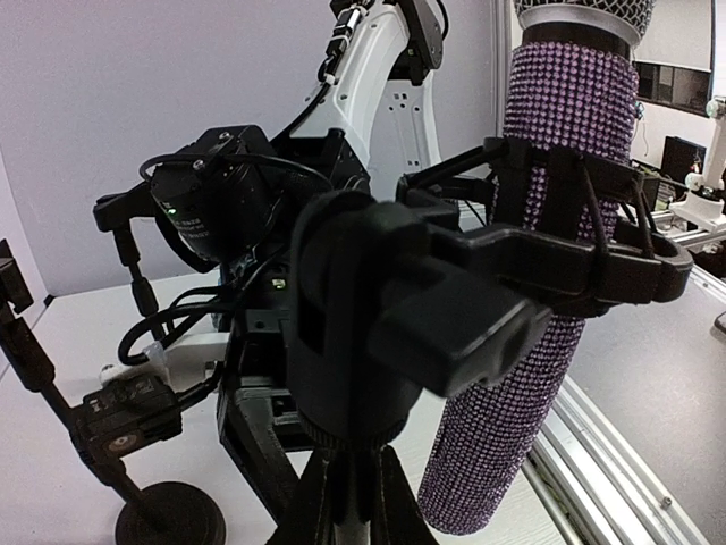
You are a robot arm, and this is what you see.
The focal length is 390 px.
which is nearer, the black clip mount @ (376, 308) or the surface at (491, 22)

black clip mount @ (376, 308)

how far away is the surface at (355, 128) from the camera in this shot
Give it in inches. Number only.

11.1

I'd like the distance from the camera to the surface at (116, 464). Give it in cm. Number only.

21.1

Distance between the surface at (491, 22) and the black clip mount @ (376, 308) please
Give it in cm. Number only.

85.8

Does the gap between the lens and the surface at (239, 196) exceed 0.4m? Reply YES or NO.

NO

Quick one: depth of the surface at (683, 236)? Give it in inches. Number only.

27.0

